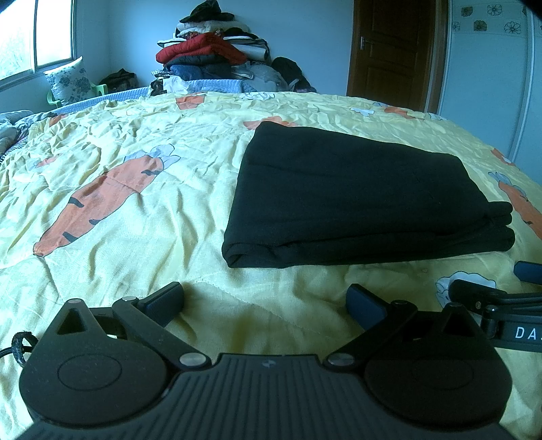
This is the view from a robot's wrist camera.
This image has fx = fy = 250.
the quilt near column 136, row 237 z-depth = 183 mm
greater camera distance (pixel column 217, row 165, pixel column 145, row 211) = pixel column 217, row 165
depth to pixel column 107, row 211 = 211 mm
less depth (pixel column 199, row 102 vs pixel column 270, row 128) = pixel column 270, row 128
